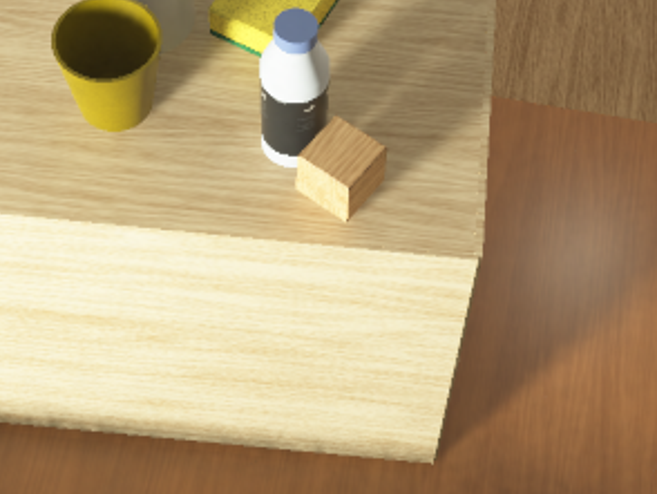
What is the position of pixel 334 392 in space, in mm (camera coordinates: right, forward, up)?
(5, 1360, -124)

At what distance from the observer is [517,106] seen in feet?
5.504

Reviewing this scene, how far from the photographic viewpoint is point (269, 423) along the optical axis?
1431 mm

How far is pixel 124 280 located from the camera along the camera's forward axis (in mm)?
1218

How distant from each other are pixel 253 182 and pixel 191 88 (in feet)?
0.317

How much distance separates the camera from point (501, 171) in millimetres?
1637

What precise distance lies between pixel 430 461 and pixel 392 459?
3.5cm

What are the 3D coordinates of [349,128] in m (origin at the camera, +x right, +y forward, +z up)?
(0.015, 1.137, 0.085)

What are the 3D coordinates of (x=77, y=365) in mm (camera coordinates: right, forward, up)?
(-213, 1361, -100)

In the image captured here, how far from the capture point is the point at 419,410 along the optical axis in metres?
1.376

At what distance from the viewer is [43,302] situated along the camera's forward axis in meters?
1.264

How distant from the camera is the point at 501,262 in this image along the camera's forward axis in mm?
1583

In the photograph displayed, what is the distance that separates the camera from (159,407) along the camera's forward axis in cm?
142.4

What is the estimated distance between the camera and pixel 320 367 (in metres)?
1.320
